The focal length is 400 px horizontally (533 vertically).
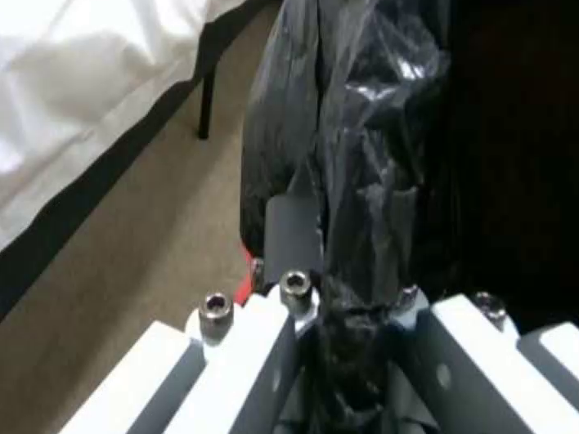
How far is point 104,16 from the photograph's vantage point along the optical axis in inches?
12.02

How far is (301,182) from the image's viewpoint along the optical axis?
4.55 inches

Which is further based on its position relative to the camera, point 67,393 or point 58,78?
point 67,393

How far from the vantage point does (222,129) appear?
984 mm

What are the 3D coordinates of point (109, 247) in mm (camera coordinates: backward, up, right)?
(-710, -40, -324)

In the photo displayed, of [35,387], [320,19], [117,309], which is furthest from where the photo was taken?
[117,309]

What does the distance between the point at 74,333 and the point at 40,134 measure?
392mm

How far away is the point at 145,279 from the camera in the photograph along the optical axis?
698 mm

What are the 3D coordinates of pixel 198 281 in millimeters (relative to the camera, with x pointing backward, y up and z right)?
(-732, -87, -168)

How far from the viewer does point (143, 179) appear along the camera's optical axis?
2.688 feet

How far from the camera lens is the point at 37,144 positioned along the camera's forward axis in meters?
0.298

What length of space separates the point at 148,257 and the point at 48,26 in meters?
0.499

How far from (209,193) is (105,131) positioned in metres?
0.466

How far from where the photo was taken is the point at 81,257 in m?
0.681

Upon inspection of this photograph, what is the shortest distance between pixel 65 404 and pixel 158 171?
1.292 ft

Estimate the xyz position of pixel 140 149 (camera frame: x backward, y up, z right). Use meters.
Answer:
(-0.580, 0.075, -0.221)

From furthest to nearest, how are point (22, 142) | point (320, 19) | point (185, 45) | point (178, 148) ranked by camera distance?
point (178, 148), point (185, 45), point (22, 142), point (320, 19)

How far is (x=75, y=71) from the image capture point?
0.302m

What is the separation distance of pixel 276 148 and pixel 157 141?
825 millimetres

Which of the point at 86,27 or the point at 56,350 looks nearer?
the point at 86,27

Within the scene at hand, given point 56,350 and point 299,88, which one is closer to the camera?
point 299,88

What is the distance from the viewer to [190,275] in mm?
732

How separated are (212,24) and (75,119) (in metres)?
0.392
